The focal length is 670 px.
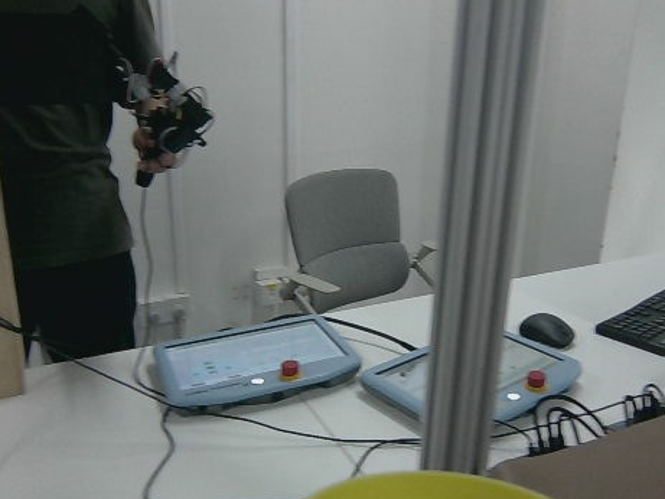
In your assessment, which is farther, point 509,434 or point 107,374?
point 107,374

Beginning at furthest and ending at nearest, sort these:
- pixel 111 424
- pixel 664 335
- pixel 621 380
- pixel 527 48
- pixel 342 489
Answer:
pixel 664 335 → pixel 621 380 → pixel 111 424 → pixel 527 48 → pixel 342 489

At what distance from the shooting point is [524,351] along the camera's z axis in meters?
1.052

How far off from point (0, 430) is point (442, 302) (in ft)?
1.982

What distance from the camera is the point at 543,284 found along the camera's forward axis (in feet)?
4.355

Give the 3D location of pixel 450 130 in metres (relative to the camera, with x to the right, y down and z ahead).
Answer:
(0.087, -0.087, 0.491)

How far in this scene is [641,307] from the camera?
3.881ft

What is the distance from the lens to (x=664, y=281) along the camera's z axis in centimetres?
135.0

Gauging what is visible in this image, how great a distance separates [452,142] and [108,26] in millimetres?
861

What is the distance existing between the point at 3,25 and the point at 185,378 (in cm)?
60.3

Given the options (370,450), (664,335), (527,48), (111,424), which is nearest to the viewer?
(527,48)

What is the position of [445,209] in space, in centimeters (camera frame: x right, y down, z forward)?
(8.7, -3.1, 51.5)

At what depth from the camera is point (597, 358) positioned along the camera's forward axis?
3.395 ft

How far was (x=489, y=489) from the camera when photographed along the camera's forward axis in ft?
0.733

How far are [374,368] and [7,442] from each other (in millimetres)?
469

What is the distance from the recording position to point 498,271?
0.524 metres

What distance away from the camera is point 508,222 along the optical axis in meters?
0.508

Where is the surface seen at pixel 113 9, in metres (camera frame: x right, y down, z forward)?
(-0.363, -0.399, 1.159)

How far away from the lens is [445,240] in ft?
1.719

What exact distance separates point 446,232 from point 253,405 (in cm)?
47.6

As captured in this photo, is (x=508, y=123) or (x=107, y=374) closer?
(x=508, y=123)

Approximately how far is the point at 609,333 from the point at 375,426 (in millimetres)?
496

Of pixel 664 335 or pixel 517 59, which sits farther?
pixel 664 335
